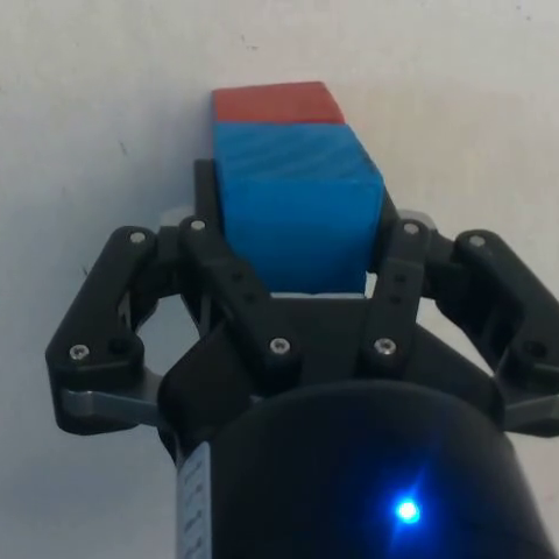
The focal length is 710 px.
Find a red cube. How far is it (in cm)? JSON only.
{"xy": [275, 105], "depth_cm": 28.6}
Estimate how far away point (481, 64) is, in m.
0.31
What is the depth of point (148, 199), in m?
0.34
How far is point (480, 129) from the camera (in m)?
0.33
